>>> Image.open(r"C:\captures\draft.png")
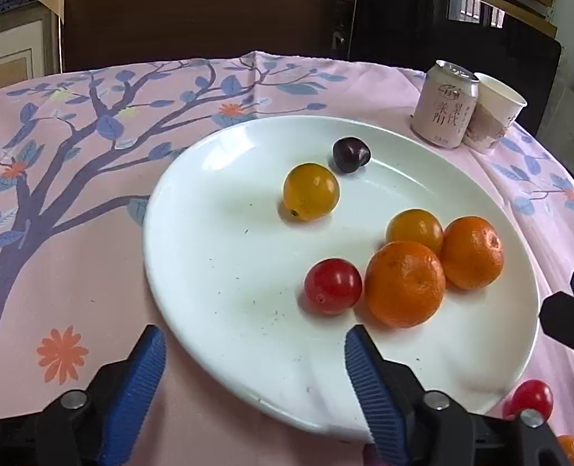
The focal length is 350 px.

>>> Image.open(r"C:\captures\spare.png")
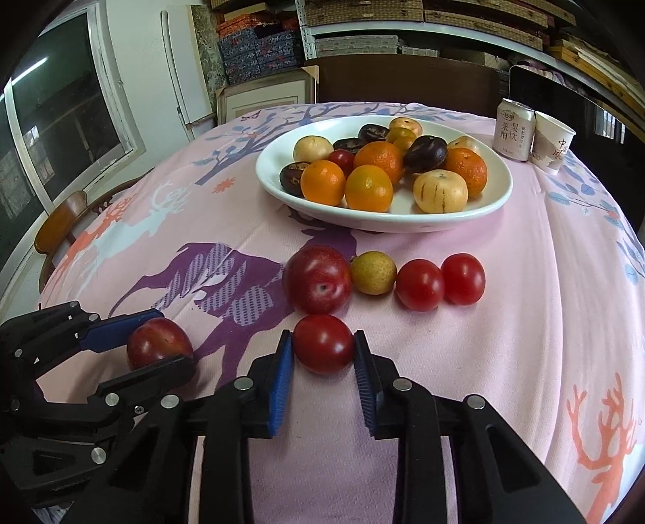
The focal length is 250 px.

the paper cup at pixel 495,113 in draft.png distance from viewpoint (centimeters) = 33.4
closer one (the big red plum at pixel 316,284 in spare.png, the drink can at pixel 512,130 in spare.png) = big red plum
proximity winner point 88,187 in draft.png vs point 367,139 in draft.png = point 88,187 in draft.png
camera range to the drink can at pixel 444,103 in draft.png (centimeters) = 33.2
